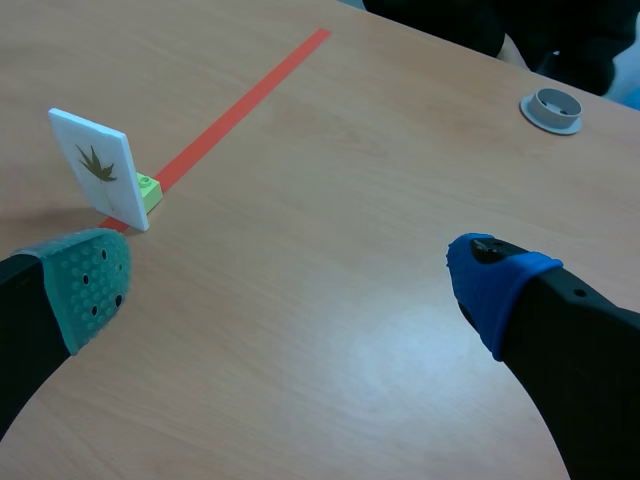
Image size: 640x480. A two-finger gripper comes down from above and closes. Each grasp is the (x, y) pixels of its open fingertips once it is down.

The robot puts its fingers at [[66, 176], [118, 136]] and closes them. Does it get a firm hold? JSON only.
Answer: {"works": true}

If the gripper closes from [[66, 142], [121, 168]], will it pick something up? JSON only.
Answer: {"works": false, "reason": "finger_hits_object"}

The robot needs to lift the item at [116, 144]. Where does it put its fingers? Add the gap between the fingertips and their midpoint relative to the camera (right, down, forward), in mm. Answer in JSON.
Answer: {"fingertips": [[44, 140], [156, 173]], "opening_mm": 85, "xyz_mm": [-159, -57, 272]}

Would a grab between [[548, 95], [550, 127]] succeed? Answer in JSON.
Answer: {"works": true}

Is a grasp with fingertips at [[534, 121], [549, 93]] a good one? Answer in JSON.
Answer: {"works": true}

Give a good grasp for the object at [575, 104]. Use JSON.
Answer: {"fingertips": [[523, 96], [581, 127]]}

